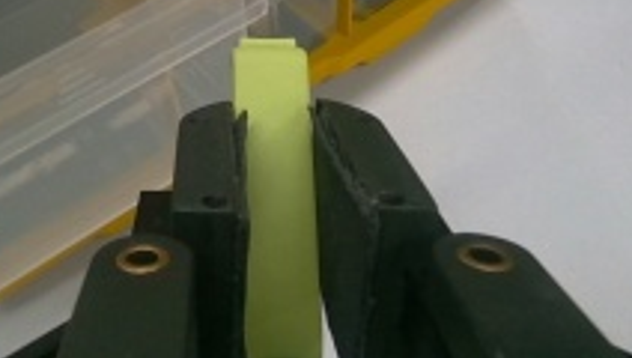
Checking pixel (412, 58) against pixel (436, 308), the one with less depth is pixel (436, 308).
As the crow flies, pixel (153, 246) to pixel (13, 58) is 0.193 metres.
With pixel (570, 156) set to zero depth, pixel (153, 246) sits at -0.319 metres.
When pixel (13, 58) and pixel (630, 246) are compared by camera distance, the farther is pixel (630, 246).
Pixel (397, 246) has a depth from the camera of 0.077 metres.
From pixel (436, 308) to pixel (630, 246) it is 0.324 metres.
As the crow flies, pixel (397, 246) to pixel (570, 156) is 0.340 metres.
